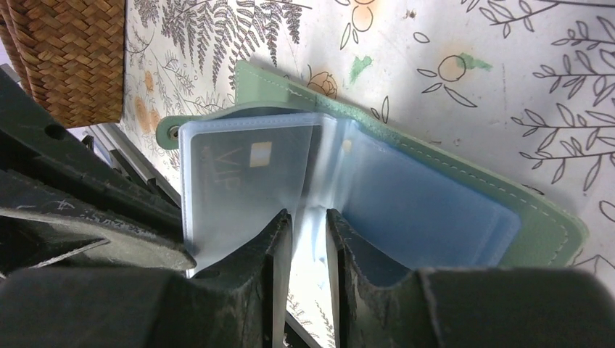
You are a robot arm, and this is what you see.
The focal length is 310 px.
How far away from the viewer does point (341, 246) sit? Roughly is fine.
10 centimetres
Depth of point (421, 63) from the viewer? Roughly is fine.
10 centimetres
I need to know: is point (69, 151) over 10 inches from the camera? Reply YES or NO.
NO
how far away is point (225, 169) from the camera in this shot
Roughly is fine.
12 centimetres
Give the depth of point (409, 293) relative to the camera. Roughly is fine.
4 centimetres
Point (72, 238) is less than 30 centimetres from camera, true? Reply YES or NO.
YES
